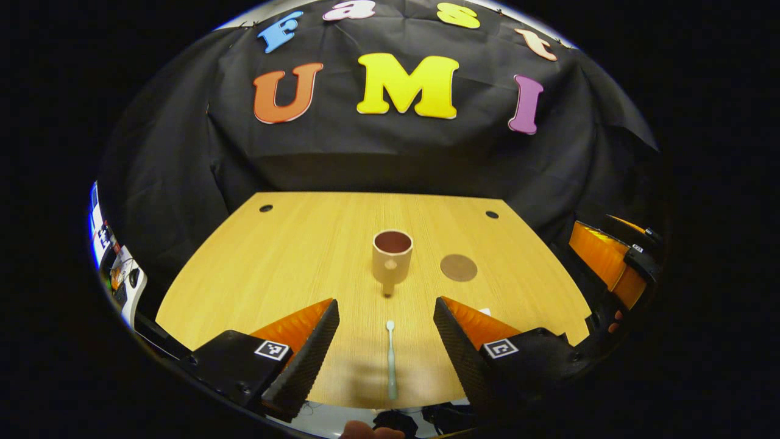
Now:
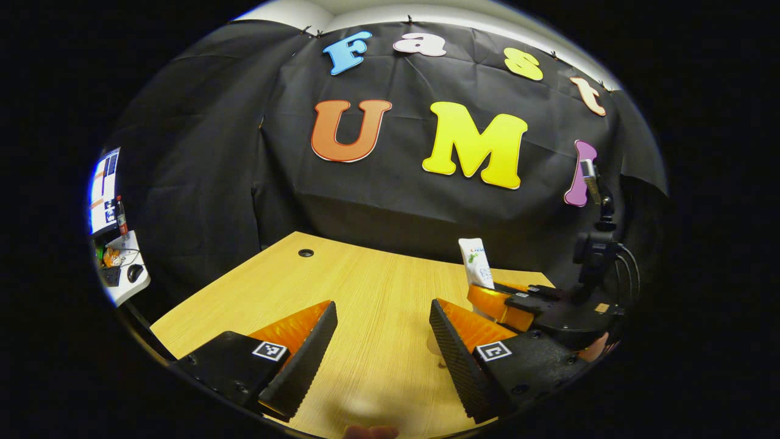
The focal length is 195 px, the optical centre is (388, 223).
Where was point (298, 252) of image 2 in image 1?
[259, 209]
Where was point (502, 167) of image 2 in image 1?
[435, 100]
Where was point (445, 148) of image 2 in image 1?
[376, 91]
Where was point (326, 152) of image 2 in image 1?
[268, 117]
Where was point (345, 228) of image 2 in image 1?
[299, 179]
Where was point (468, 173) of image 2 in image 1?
[402, 109]
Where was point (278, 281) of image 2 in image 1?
[246, 236]
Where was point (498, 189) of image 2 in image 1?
[434, 120]
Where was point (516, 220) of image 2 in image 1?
[459, 148]
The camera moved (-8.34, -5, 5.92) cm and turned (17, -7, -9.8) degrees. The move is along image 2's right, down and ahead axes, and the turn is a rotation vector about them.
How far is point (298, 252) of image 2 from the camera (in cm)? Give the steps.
Match in image 1: (259, 209)
Lens distortion: too large to triangulate
Depth by eye ≈ 55.7 cm
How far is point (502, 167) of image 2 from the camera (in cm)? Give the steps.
Match in image 1: (435, 100)
Lens distortion: too large to triangulate
Depth by eye ≈ 53.2 cm
